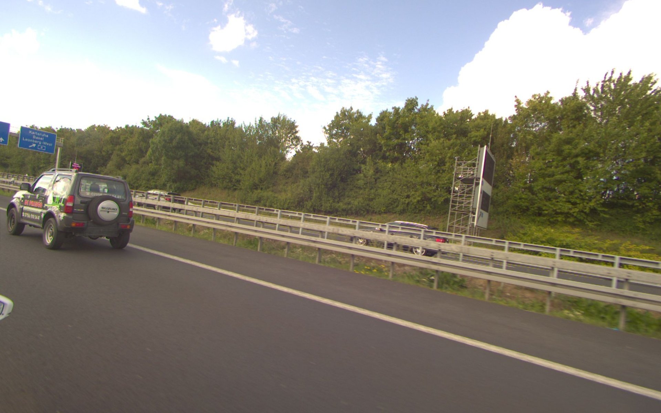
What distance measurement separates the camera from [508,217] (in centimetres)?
2980

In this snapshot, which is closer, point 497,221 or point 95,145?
point 497,221

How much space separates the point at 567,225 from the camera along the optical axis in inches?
1073

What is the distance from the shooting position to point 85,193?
6.85 metres

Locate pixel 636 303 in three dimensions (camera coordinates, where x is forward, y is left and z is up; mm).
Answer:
(6983, -6252, -1739)

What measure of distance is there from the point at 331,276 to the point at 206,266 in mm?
3006

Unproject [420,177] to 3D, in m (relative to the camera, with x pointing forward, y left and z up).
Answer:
(33.02, -8.56, 3.61)

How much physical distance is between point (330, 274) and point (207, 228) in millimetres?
10422

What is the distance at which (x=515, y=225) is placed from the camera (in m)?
28.3

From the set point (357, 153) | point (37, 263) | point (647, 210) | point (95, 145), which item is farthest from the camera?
point (95, 145)

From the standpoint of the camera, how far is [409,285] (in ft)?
28.5

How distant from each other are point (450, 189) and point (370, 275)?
73.9ft

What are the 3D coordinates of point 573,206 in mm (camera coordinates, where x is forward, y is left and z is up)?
(26483, -18811, 713)

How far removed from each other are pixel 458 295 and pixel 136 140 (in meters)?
63.6

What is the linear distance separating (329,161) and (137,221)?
96.8 ft

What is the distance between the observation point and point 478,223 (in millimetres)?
24840

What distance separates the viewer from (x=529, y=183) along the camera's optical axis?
2882 cm

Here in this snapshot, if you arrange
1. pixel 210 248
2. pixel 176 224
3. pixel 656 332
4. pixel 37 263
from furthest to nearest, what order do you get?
pixel 176 224, pixel 210 248, pixel 656 332, pixel 37 263

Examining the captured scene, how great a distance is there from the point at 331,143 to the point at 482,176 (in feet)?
69.3

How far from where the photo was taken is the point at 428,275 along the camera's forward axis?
10451 millimetres

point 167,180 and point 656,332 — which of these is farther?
point 167,180

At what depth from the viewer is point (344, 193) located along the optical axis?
36.1 m

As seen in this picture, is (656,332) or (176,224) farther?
(176,224)
